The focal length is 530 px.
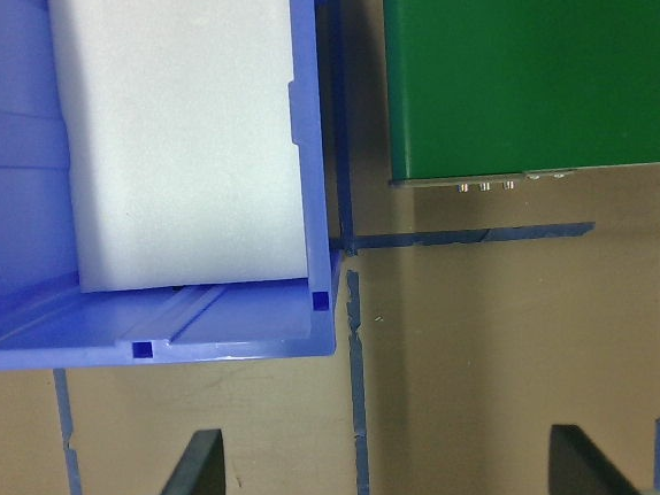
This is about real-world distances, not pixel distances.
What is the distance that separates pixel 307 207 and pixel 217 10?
0.177m

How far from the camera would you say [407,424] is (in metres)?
0.427

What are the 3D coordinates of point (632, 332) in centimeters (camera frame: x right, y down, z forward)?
(23.3, 6.6, 40.4)

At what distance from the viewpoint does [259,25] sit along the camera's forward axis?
35.6 centimetres

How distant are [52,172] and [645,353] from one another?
451 millimetres

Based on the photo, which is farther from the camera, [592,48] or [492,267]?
[492,267]

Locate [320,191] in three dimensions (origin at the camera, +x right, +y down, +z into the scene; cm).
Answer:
(-0.5, -2.8, 26.5)

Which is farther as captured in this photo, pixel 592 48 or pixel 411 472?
pixel 411 472

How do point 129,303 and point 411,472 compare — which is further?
point 411,472

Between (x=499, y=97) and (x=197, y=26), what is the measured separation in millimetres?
204

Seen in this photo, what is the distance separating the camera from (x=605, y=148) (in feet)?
1.039

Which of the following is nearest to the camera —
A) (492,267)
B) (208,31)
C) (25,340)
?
(25,340)

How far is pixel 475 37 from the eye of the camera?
313 mm

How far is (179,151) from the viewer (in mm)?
371

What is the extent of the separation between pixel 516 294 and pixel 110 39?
34.3cm

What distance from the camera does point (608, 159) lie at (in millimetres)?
318

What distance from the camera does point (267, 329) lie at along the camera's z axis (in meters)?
0.294

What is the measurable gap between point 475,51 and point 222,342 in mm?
222

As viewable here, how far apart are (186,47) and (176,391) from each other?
0.264 meters

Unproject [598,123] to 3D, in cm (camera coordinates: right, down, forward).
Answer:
(16.1, -7.4, 31.5)

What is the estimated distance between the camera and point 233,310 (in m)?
0.333

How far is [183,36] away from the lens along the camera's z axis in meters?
0.360

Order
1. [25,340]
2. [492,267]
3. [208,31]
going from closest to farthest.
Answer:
[25,340], [208,31], [492,267]
